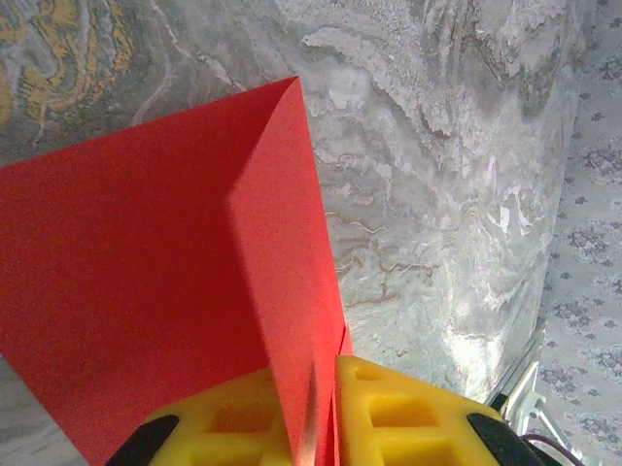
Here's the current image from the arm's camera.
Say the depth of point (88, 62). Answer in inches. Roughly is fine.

About 3in from the camera.

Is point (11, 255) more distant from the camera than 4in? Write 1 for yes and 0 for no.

0

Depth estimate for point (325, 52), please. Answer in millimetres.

Roughly 128mm from the viewpoint.

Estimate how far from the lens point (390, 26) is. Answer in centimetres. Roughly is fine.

I'd say 15cm.

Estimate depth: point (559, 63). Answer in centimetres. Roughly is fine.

Approximately 36cm.

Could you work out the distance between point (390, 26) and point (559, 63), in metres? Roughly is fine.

They're about 0.30m apart.

